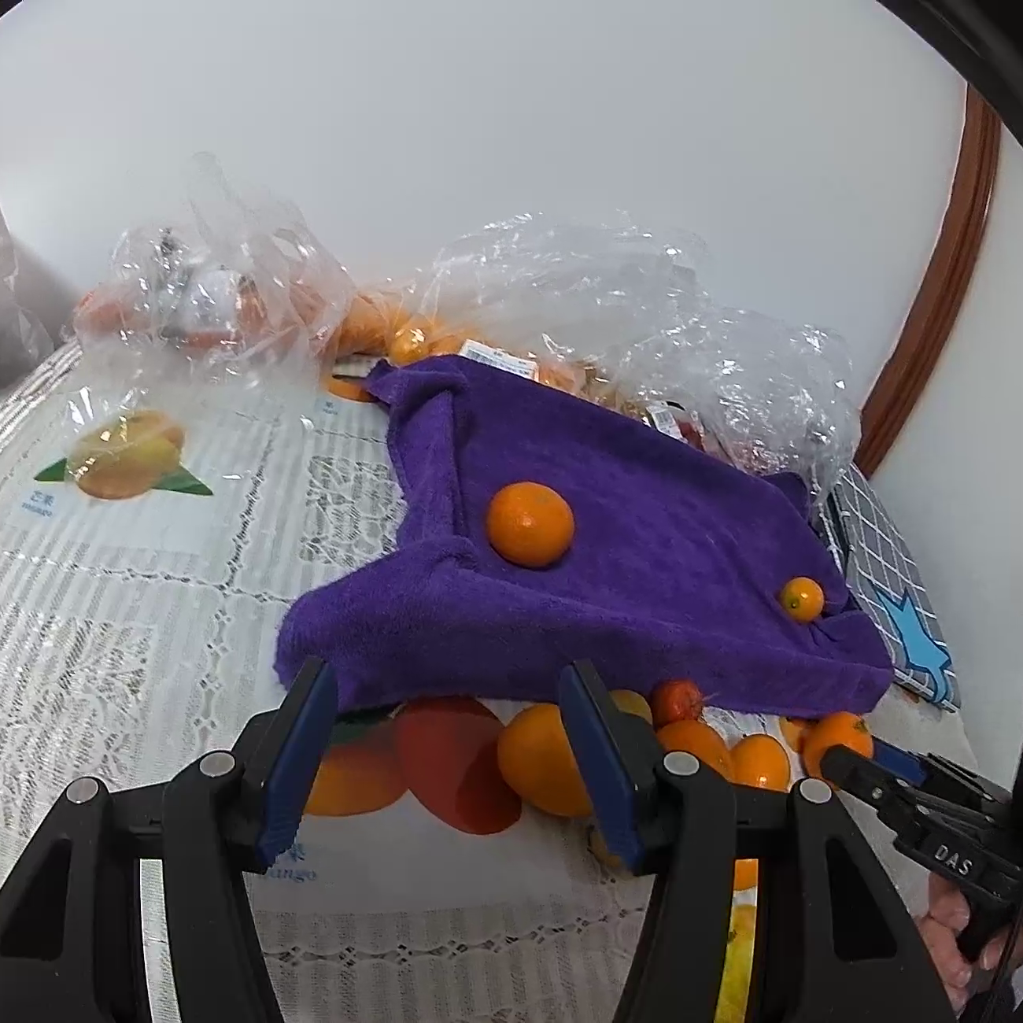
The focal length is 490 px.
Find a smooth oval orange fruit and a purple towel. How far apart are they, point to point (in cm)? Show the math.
Smooth oval orange fruit: pixel (528, 516), depth ≈ 20.7 cm
Purple towel: pixel (677, 566), depth ≈ 26.8 cm
Offset across the image ≈ 10.5 cm
Depth offset = 26.8 − 20.7 = 6.1 cm
Straight-line distance = √(offset across the image² + depth offset²) = √(10.5² + 6.1²) = 12.1 cm
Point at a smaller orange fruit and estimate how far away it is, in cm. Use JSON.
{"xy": [803, 595], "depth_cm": 25.6}
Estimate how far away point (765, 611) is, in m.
0.264
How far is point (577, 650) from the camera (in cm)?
16.3
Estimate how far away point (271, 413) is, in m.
0.252
